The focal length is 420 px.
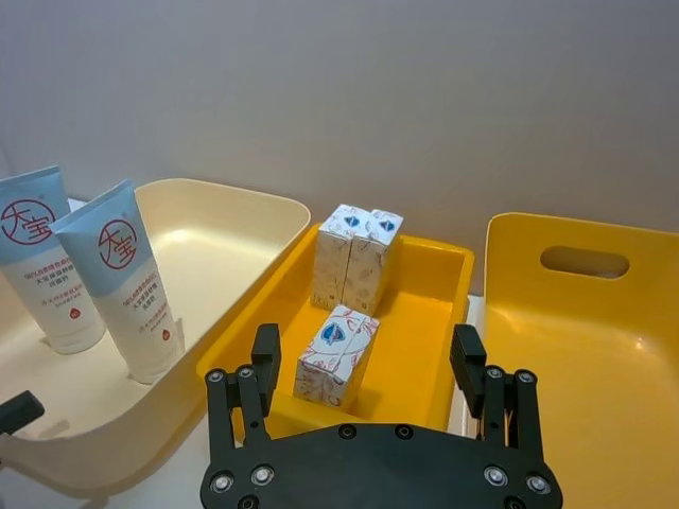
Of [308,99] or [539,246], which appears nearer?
[539,246]

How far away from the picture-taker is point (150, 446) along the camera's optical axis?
30.4 cm

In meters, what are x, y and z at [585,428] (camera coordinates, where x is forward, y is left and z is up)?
(0.347, -0.205, -0.147)

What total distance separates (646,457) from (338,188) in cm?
37.7

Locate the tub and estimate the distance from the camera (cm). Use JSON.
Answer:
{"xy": [594, 362], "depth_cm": 40.5}

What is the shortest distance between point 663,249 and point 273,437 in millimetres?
384

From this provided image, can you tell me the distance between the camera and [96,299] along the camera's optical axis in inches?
12.24

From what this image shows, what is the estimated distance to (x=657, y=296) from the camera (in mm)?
402

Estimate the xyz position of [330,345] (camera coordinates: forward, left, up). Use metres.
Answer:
(0.278, 0.007, -0.061)

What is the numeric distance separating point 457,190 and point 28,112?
25.00 inches

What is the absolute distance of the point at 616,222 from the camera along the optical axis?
39.0 cm

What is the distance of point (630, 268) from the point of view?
1.314ft

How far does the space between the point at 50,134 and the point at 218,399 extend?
669 millimetres

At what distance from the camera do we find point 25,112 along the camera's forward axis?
0.619m

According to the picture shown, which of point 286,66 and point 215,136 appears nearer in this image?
point 286,66

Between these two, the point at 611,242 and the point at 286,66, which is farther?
the point at 286,66

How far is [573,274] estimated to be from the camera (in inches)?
16.53

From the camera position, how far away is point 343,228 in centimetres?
40.7
